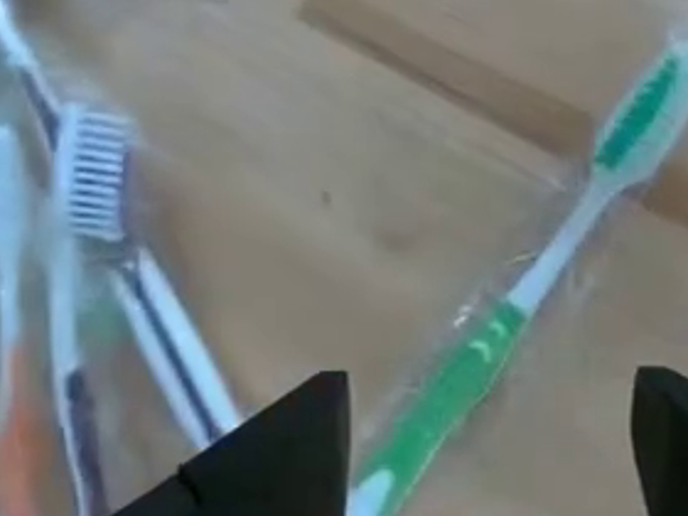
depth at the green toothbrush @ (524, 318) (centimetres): 18
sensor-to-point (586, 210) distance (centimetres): 17
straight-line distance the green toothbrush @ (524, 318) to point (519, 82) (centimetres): 5
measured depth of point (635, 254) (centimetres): 17
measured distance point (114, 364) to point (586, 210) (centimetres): 12
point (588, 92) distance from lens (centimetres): 17
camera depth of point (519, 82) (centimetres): 17
